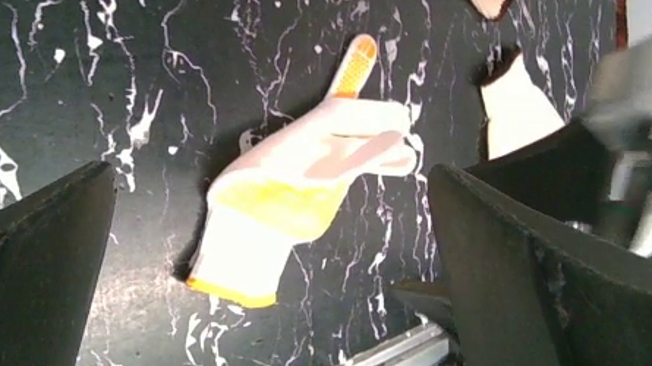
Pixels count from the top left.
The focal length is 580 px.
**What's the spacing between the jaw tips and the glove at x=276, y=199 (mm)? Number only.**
237

